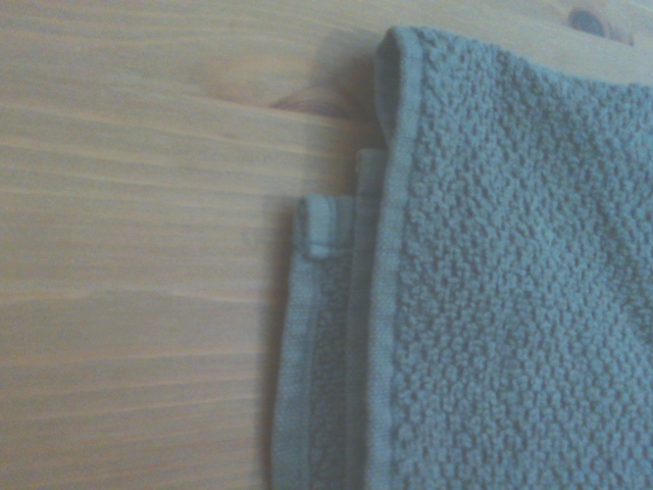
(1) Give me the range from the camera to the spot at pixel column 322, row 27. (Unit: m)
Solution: 0.171 m
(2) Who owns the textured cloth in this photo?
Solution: Can't tell from the photo.
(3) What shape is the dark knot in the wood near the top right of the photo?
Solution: The knot is roughly oval.
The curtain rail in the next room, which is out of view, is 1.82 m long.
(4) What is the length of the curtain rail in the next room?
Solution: The curtain rail is 1.82 m long.
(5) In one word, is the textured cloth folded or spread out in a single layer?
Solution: Folded
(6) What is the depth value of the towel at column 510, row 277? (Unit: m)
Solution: 0.160 m
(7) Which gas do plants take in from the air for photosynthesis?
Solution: Plants take in carbon dioxide for photosynthesis.
